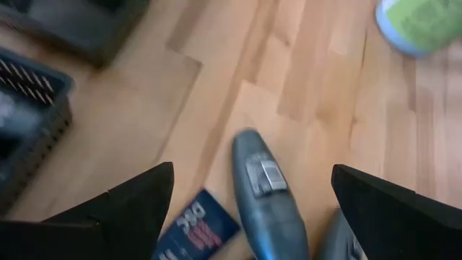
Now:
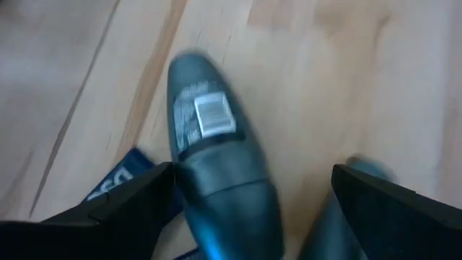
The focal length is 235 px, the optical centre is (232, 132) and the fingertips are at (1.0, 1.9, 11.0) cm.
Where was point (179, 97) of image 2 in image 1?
[250, 159]
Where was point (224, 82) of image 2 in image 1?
[269, 152]
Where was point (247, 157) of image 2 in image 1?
[292, 203]
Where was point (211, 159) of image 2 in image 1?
[275, 203]
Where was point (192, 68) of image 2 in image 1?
[254, 141]
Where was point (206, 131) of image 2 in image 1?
[273, 185]
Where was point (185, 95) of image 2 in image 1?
[254, 159]
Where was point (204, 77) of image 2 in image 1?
[262, 148]
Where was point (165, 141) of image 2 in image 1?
[224, 186]
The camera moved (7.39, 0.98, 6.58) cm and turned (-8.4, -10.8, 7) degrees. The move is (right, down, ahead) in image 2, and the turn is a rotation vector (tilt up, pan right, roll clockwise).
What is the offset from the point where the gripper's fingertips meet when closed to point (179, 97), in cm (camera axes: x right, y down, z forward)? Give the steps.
Same point in image 1: (250, 159)
Lens distortion: small
With the camera's turn undone = (250, 159) rotated by (8.4, 10.8, -7) degrees = (297, 120)
Disparity in x = 297 - 179 = 118 px
Pixels from centre = 297 - 232 = 65 px
Depth = (focal length * move right - pixels from centre * move ahead) / disparity = (235 * 7.39 - 65 * 6.58) / 118 = (1736.65 - 427.7) / 118 = 1308.95 / 118 = 11.1 cm
Right of the camera = (x - centre x) * depth / focal length = (179 - 232) * 11.1 / 235 = -2.5 cm
Down from the camera = (y - centre y) * depth / focal length = (97 - 132) * 11.1 / 235 = -1.7 cm
From the fingertips = (right, down, depth) - fingertips = (-2.5, -1.7, 11.1) - (1.0, 1.9, 11.0) = (-3.5, -3.6, 0.1) cm
If I closed now, would that point be between the fingertips? no
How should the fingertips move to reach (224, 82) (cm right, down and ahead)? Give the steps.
Same point in image 1: (269, 152)
Lens distortion: small
With the camera's turn undone = (269, 152) rotated by (8.4, 10.8, -7) degrees = (316, 110)
Disparity in x = 316 - 224 = 92 px
Pixels from centre = 316 - 232 = 84 px
Depth = (focal length * move right - pixels from centre * move ahead) / disparity = (235 * 7.39 - 84 * 6.58) / 92 = (1736.65 - 552.72) / 92 = 1183.93 / 92 = 12.9 cm
Right of the camera = (x - centre x) * depth / focal length = (224 - 232) * 12.9 / 235 = -0.4 cm
Down from the camera = (y - centre y) * depth / focal length = (82 - 132) * 12.9 / 235 = -2.7 cm
From the fingertips = (right, down, depth) - fingertips = (-0.4, -2.7, 12.9) - (1.0, 1.9, 11.0) = (-1.4, -4.6, 1.9) cm
If I closed now, would that point be between the fingertips? no
